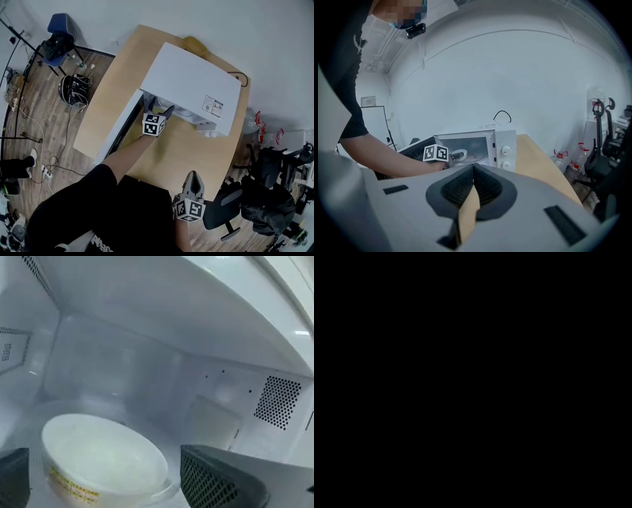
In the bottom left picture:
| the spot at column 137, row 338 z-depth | 31 cm |
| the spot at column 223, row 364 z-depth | 28 cm |
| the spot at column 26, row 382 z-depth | 20 cm |
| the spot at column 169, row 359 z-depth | 35 cm |
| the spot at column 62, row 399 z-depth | 27 cm |
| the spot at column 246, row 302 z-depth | 9 cm |
